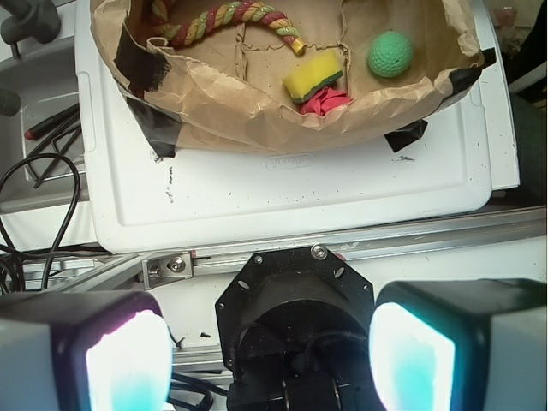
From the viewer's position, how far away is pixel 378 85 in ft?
0.89

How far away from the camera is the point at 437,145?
286 millimetres

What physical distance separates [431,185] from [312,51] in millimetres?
184

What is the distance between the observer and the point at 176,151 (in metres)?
0.30

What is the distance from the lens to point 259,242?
0.30 meters

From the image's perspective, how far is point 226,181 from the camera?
0.967 ft

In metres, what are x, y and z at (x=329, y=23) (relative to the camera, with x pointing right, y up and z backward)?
(0.069, 0.187, -0.274)

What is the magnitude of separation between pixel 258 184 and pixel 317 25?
0.563ft

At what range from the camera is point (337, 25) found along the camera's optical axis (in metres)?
0.27

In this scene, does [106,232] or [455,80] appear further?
[106,232]

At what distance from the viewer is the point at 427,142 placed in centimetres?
28.7

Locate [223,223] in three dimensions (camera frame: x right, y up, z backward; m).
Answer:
(-0.038, -0.014, -0.295)

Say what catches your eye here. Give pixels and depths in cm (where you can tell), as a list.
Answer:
- multicolored rope [228,19]
- red wad [325,99]: 25.4 cm

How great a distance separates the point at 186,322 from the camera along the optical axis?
1.034ft

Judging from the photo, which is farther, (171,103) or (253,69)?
(253,69)

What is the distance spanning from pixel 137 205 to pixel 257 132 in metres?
0.18

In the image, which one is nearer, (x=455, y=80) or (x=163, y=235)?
(x=455, y=80)
